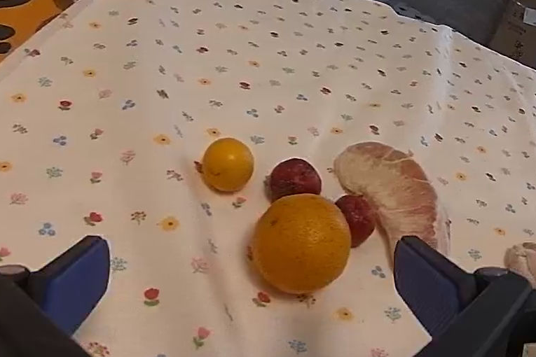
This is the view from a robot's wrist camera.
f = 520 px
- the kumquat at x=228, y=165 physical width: 1.0 inches
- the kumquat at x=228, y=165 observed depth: 9.6 inches
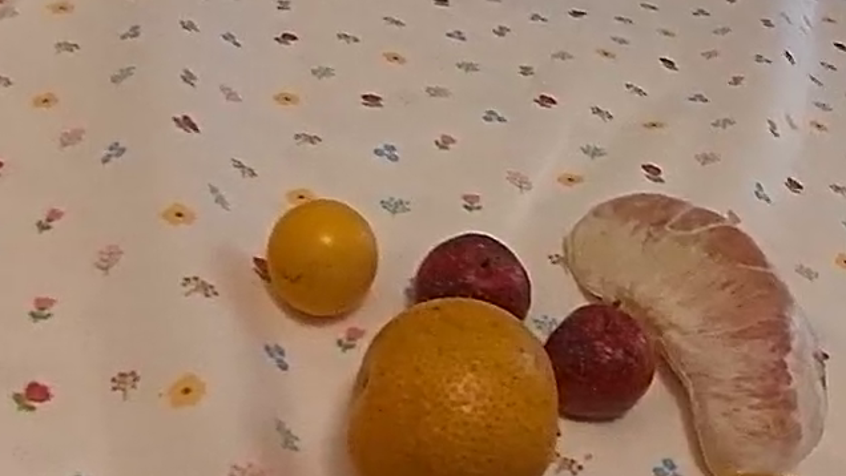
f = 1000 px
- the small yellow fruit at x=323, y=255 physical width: 1.0 inches
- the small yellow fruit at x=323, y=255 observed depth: 8.2 inches
